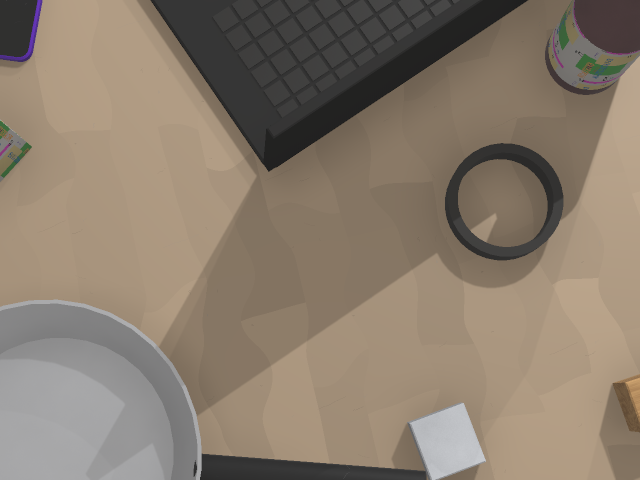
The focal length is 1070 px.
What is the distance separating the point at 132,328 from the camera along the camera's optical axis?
0.812 metres

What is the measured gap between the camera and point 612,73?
825mm

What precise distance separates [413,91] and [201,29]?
0.182 meters

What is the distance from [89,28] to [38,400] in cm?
30.9

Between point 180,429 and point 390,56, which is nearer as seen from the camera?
point 390,56

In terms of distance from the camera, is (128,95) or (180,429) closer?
(180,429)

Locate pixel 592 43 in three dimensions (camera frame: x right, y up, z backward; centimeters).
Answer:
(19.8, 14.3, -77.5)

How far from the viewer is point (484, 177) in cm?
87.2

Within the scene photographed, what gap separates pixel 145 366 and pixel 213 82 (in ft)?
0.775

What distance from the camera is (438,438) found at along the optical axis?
0.816 metres

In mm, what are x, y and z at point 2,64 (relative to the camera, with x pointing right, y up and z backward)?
(-265, 146, -890)

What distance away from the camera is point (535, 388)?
0.848m

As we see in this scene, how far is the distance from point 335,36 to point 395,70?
15.0cm

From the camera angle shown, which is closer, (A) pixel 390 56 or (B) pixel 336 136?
(A) pixel 390 56

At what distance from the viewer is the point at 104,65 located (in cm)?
88.9

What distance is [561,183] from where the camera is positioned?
87.1 cm

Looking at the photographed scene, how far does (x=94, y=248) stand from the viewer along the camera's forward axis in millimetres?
867

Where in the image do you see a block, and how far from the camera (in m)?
(446, 442), 0.815 m
